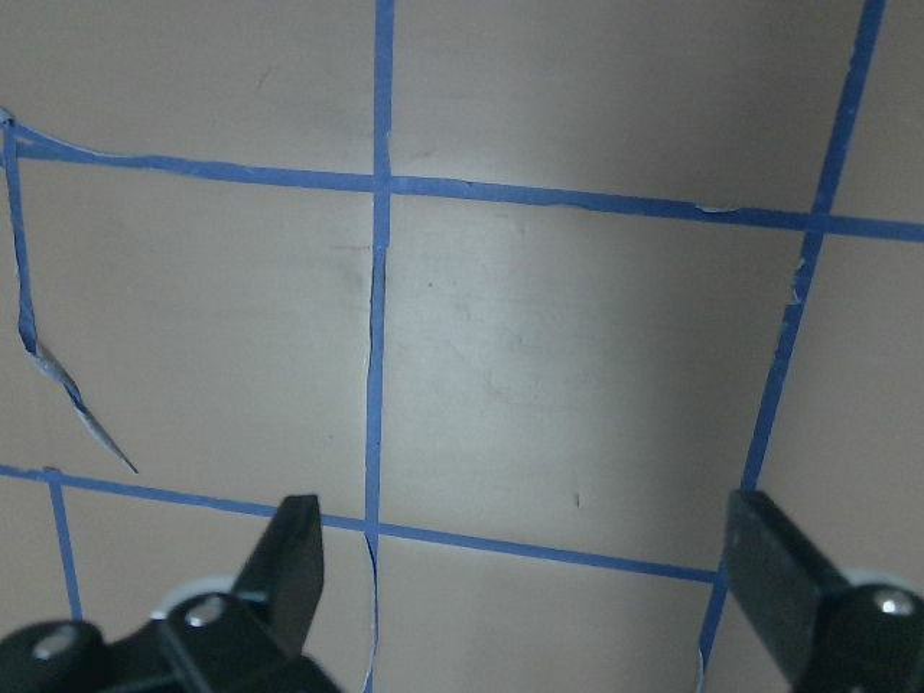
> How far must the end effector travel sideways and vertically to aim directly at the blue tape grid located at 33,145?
284 millimetres left, then 105 millimetres up.
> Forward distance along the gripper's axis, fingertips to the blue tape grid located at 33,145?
Around 268 millimetres.
